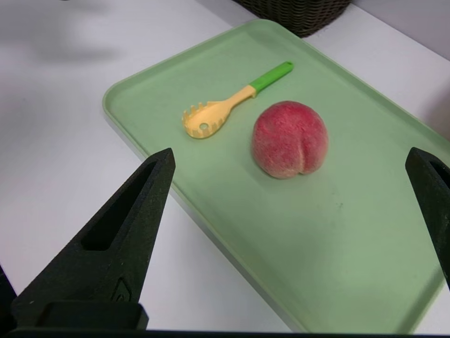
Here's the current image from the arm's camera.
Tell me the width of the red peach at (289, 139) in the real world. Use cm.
The red peach at (289, 139) has a width of 7.0 cm.

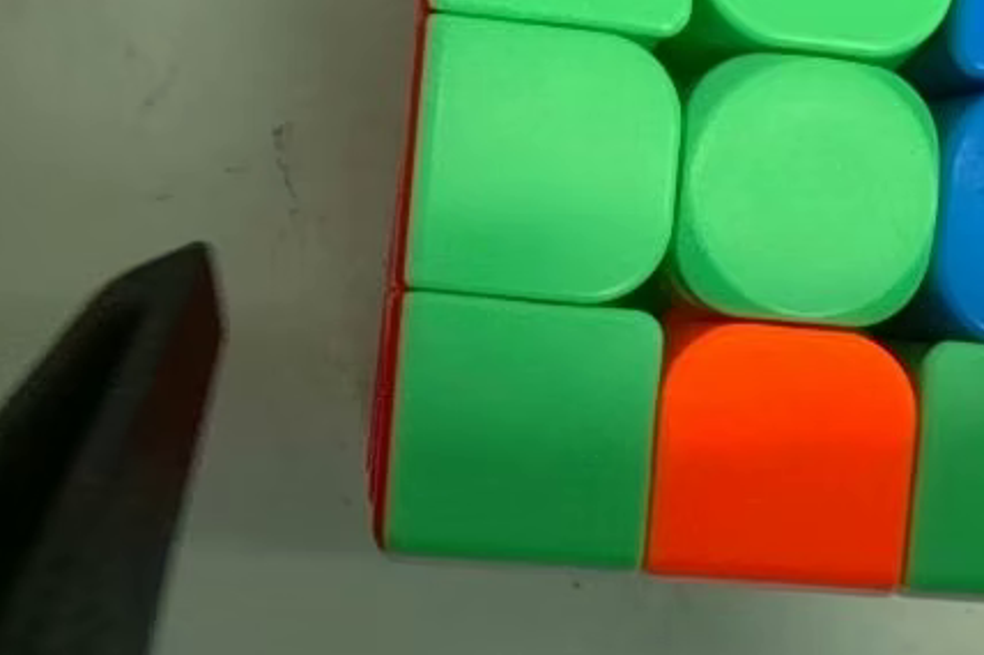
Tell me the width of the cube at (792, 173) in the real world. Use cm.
The cube at (792, 173) has a width of 1.8 cm.

